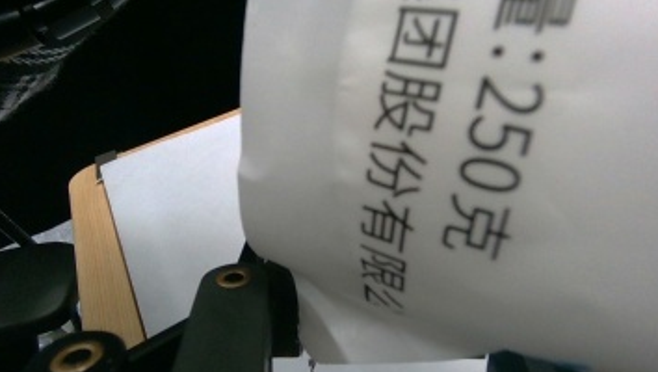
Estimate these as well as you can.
1. Identify the one closer to the camera: the spot at pixel <493, 183> or the spot at pixel <419, 354>.
The spot at pixel <493, 183>
2. Which sits closer to the camera, the spot at pixel <629, 10> or the spot at pixel <179, 255>, in this frame?
The spot at pixel <629, 10>
3. Of the spot at pixel <10, 333> and the spot at pixel <517, 227>, which one is farther from the camera?
The spot at pixel <10, 333>
4. Can you tell how far the spot at pixel <289, 162> is from the camera?
2.6 inches
